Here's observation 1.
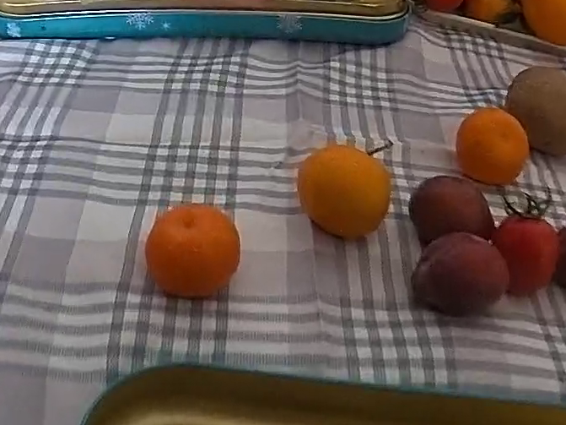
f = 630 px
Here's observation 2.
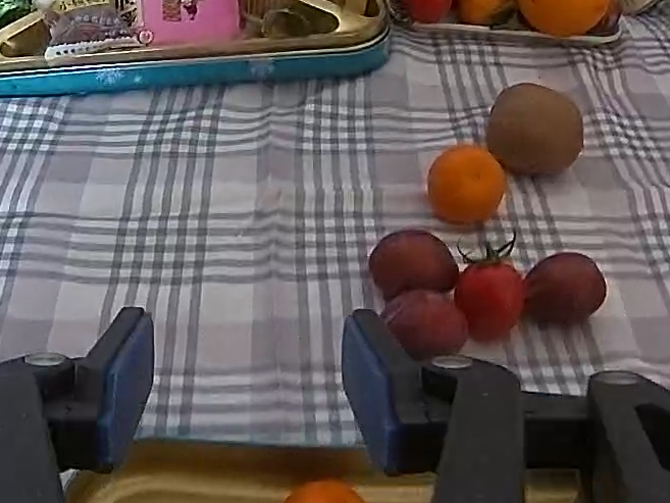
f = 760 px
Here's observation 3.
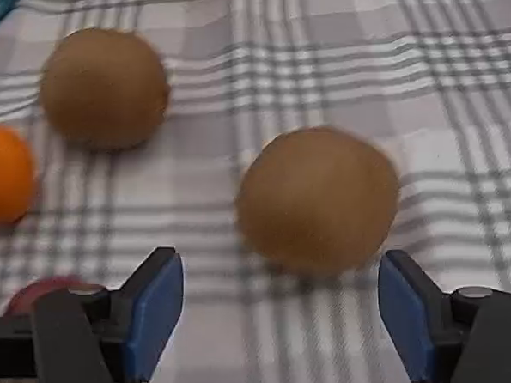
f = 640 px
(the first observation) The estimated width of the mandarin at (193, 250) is 39 millimeters.
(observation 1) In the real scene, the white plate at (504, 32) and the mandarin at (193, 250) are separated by 346 millimeters, point to point.
